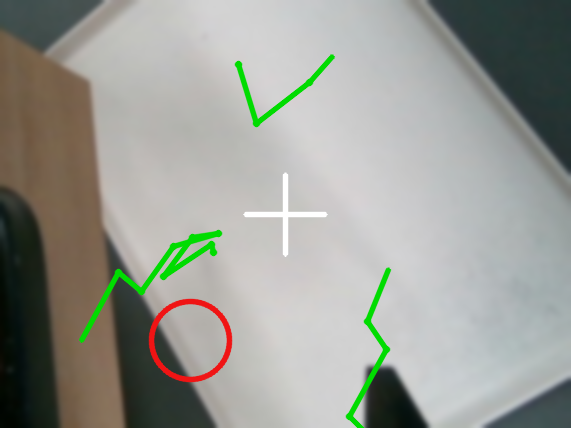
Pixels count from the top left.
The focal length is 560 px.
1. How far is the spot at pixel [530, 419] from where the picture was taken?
35.6 cm
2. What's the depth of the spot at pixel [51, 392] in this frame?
12.6 cm
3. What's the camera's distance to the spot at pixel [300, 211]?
38.6 cm
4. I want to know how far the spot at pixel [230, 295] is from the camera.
39.4 cm
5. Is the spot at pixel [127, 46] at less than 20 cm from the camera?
No
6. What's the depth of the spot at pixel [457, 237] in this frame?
36.5 cm
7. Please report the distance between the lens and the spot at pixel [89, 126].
26.4 cm
